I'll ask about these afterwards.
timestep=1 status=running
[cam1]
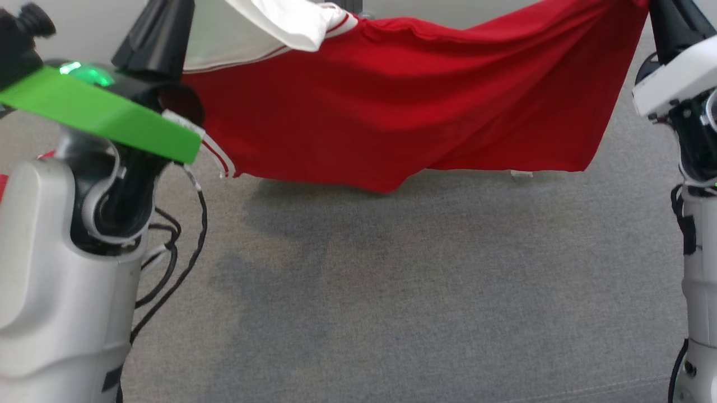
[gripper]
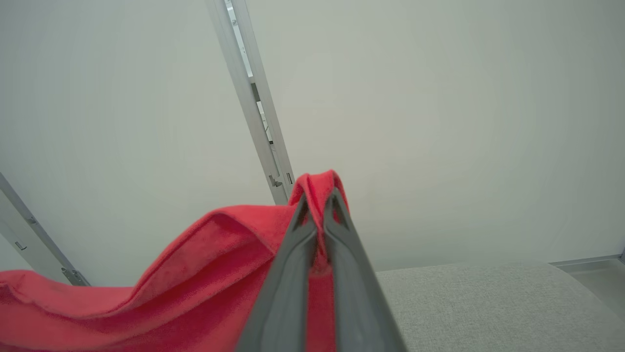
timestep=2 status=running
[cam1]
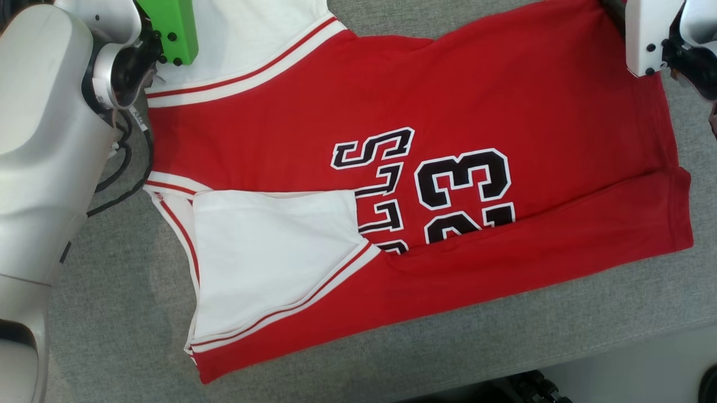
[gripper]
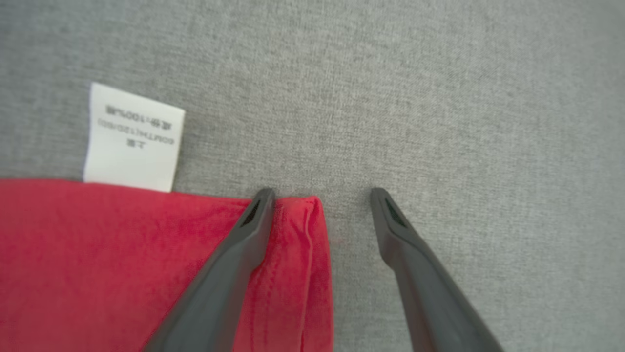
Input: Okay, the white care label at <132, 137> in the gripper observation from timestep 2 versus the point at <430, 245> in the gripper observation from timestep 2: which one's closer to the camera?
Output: The white care label at <132, 137> in the gripper observation from timestep 2 is closer.
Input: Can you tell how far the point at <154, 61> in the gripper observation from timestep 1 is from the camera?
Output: Somewhere near 59.8 cm.
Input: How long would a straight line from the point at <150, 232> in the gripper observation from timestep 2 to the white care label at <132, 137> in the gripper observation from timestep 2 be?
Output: approx 3.4 cm
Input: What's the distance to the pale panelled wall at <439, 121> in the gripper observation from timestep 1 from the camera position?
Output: The depth is 57.4 cm.
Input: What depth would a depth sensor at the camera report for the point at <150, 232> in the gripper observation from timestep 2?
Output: Approximately 8.6 cm.
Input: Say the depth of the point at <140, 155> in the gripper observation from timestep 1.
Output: Around 70.9 cm.
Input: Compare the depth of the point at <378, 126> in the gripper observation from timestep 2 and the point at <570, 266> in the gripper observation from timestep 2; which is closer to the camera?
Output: The point at <378, 126> in the gripper observation from timestep 2 sits closer.
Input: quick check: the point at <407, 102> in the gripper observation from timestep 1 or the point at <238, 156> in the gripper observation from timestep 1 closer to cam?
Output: Closer: the point at <407, 102> in the gripper observation from timestep 1
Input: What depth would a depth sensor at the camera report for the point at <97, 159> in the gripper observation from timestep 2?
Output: About 7.9 cm.
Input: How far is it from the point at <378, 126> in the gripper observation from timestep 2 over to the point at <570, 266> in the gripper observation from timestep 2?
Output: The distance is about 14.3 cm.
